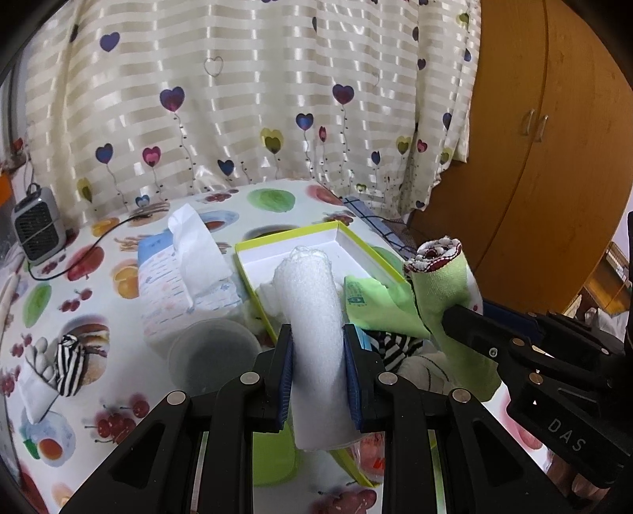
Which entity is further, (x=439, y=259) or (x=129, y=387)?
(x=129, y=387)

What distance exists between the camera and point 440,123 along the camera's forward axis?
0.64 m

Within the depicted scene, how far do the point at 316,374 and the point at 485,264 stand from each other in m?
0.95

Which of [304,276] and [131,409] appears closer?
[304,276]

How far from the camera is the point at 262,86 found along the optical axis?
454mm

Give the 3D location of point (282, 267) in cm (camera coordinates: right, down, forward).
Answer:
(-1.8, 0.0, 12.9)

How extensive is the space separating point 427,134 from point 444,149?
0.08 m

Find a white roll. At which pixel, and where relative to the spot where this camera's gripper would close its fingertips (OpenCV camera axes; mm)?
(312, 316), offset (-1, -13, -24)

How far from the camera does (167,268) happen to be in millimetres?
183

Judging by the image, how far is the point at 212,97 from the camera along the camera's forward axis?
1.351 feet

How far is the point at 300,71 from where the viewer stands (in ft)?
1.44

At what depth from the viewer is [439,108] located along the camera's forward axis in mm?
611

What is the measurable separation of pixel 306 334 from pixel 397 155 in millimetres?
857

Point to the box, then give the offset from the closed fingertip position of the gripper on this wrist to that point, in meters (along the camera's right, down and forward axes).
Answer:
(284, 241), offset (-0.040, -0.070, 0.181)

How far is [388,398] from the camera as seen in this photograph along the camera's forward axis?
0.07 m

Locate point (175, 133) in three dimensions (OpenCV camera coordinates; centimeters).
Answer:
(-33.5, -32.3, 44.4)

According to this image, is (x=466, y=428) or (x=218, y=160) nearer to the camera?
(x=466, y=428)

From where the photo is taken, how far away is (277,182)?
49.8 cm

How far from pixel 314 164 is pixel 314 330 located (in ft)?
2.05
